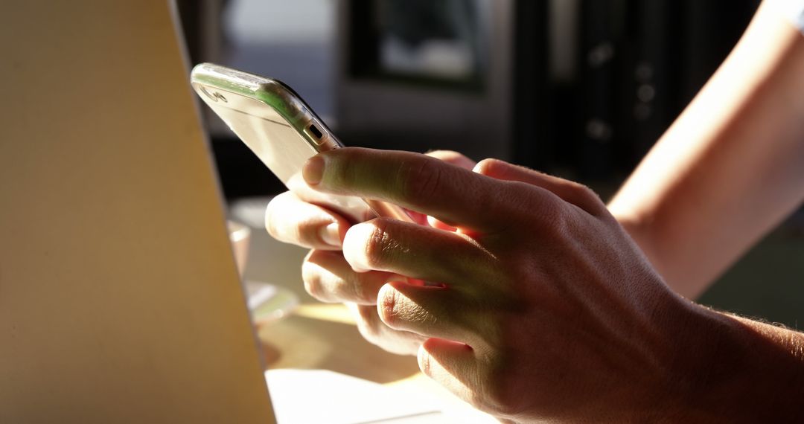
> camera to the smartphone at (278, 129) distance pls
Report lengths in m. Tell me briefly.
The depth is 0.489 m.
